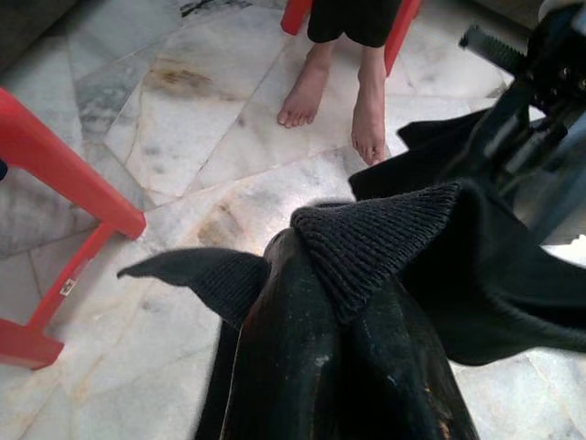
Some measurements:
- the camera and the ribbed cuff at x=384, y=230 less than 20cm apart?
- Yep
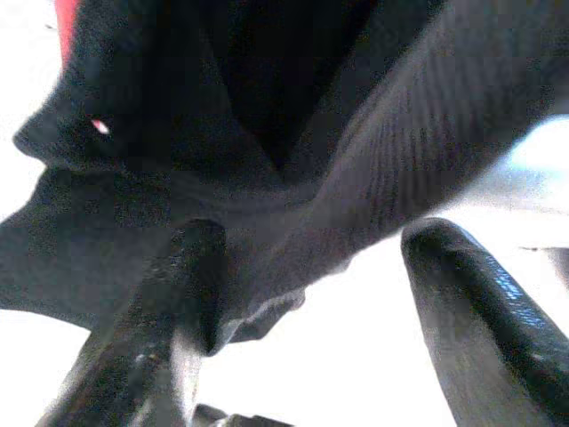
- the camera and point x=267, y=382 less than 200cm apart?
- Yep
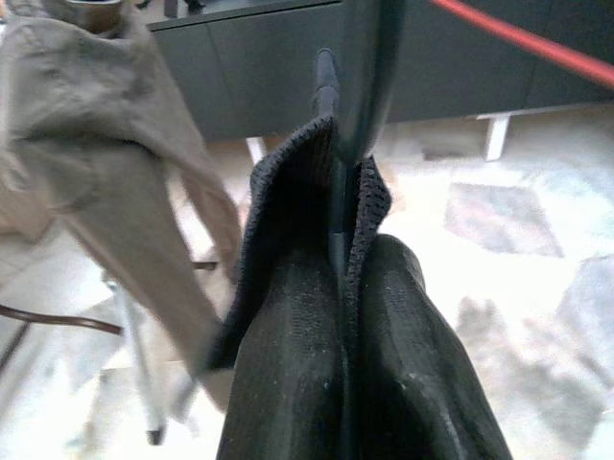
- the camera and the limp black shirt at x=326, y=345 less than 3cm apart?
- Nope
